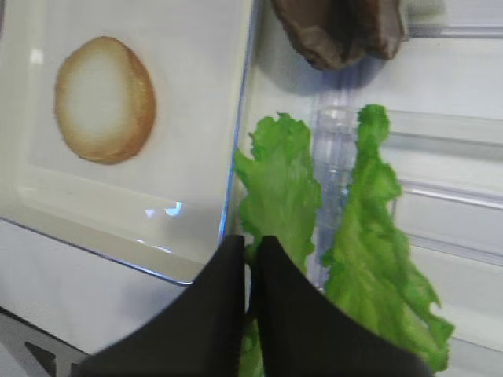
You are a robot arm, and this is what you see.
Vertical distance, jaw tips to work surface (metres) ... 0.124
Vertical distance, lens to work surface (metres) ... 0.231
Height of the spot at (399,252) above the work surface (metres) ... 0.101
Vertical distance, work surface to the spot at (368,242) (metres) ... 0.080
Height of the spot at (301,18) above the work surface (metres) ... 0.072
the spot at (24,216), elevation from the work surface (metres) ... 0.015
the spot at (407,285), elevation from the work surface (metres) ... 0.098
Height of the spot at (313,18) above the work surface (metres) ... 0.065
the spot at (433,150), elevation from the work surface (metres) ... 0.000
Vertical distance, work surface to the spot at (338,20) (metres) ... 0.050
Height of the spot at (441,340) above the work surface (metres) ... 0.092
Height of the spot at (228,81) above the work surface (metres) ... 0.000
